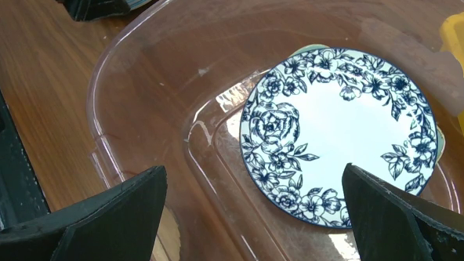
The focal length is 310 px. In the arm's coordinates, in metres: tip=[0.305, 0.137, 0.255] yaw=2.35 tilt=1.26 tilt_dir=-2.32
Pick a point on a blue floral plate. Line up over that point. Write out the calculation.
Blue floral plate: pixel (334, 106)
Spot straight below the gripper: (284, 223)
Offset right in the image ≈ 0.067 m
Offset up in the image ≈ 0.131 m
Image right, in the arm's axes = (cos(yaw), sin(yaw)) = (cos(2.35), sin(2.35)) = (-0.703, 0.711)
Image up, in the arm's axes = (-sin(yaw), cos(yaw)) = (-0.711, -0.703)
Move = offset right × image right + offset up × image up = 0.067 × (-0.703, 0.711) + 0.131 × (-0.711, -0.703) = (-0.140, -0.044) m
Target = tip + move = (0.305, 0.137) + (-0.140, -0.044) = (0.165, 0.093) m
Length of the move = √((-0.140)² + (-0.044)²) = 0.147 m
Lined up already (within 0.02 m)? 0.147 ≥ 0.02, so no
